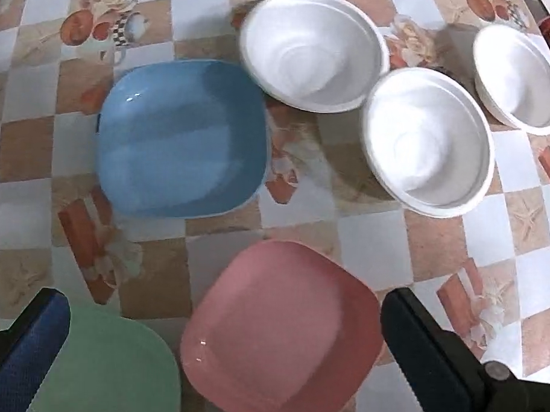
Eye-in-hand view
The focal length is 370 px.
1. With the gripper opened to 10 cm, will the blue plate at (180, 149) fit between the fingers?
No.
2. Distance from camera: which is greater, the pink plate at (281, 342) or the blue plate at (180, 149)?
The blue plate.
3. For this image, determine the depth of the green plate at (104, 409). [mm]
255 mm.
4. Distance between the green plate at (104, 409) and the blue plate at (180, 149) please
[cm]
23.4 cm.
